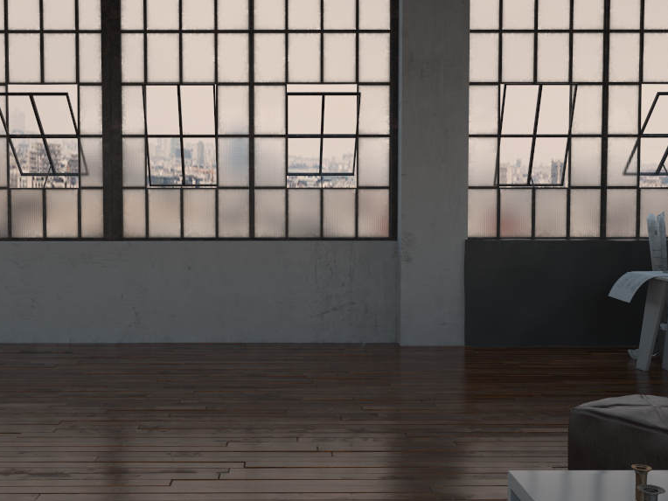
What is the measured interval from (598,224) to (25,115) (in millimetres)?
5037

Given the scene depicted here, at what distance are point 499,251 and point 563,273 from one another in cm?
57

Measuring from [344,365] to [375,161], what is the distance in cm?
197

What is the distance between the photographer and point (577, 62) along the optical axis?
6.86 meters

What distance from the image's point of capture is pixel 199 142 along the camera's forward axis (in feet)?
22.1

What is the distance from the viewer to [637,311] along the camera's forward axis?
6.71m

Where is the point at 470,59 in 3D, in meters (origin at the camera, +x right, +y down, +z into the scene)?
(1.18, -1.65, 6.81)

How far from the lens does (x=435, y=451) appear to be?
368 centimetres

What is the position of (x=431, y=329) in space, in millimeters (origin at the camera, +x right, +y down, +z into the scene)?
(824, 668, 6635)

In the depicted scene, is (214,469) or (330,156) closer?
(214,469)

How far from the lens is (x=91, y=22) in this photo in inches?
260

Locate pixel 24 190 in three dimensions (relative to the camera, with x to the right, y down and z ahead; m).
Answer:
(-2.71, -0.53, 6.63)

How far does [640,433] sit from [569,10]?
5.02 metres

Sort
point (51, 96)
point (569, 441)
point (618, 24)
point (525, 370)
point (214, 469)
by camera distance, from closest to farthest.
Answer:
1. point (569, 441)
2. point (214, 469)
3. point (525, 370)
4. point (51, 96)
5. point (618, 24)

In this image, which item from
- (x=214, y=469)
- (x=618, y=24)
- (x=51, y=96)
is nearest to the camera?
(x=214, y=469)

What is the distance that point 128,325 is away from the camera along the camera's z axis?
6662 mm

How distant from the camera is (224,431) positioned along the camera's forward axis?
3.96m

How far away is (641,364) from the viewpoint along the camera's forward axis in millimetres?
5685

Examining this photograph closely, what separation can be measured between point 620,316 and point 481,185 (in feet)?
5.25

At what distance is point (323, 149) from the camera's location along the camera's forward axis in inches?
271

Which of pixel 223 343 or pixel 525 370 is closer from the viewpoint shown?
pixel 525 370

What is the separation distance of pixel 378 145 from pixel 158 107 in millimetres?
1925
